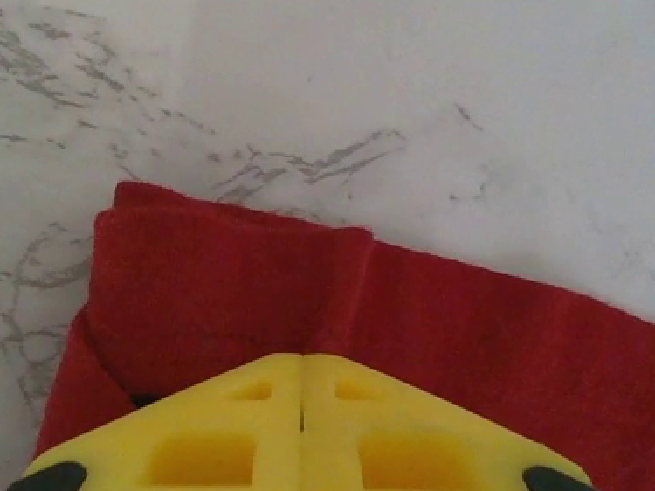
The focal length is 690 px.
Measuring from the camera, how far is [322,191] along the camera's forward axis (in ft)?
0.406

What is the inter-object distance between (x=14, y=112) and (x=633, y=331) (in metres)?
0.132

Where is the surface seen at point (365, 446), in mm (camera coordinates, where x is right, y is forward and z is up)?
(4, 74, -21)

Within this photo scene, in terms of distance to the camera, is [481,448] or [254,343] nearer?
[481,448]

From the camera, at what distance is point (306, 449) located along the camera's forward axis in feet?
0.231

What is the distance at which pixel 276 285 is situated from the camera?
11.2 cm

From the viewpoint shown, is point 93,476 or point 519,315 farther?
point 519,315

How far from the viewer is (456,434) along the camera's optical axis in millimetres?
73

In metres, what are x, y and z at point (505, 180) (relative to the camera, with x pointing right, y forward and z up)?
(0.036, 0.140, 0.013)

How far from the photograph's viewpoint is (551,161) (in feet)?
0.473

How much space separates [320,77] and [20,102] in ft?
0.165

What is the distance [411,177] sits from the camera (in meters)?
0.131

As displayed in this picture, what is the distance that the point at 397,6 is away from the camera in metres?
0.124

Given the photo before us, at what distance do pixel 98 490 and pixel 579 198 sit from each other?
118 mm

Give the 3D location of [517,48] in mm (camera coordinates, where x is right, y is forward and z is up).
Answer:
(38, 137, 40)

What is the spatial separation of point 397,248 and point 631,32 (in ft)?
0.244

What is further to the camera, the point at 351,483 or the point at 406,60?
the point at 406,60

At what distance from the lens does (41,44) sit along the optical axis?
3.96 inches

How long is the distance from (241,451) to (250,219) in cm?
5.0

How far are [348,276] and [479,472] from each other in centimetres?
5.3

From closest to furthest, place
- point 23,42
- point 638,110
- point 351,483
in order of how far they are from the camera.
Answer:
point 351,483, point 23,42, point 638,110

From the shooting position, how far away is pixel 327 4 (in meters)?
0.119

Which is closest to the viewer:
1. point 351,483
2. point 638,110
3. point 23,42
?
point 351,483
